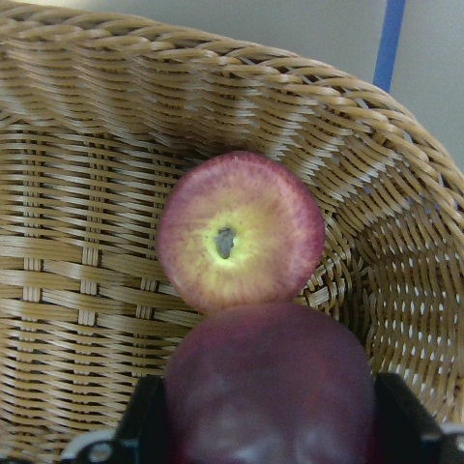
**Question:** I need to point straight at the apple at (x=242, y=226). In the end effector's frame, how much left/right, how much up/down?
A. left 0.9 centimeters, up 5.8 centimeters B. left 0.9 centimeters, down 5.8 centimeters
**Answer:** A

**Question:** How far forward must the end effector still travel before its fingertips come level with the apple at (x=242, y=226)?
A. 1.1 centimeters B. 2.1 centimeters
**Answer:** B

